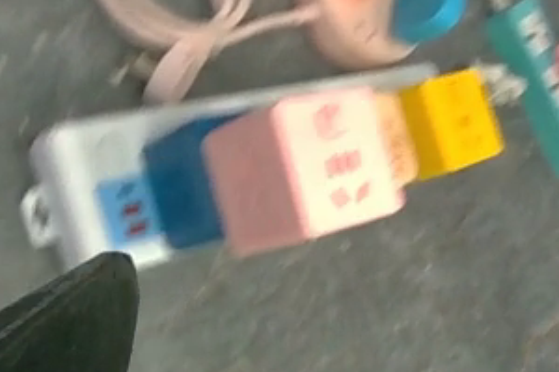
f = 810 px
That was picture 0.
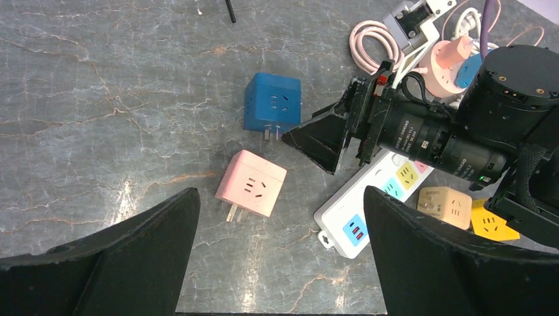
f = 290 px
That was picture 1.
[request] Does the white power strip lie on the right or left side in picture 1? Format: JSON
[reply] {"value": "right"}
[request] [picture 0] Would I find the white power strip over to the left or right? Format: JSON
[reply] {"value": "left"}
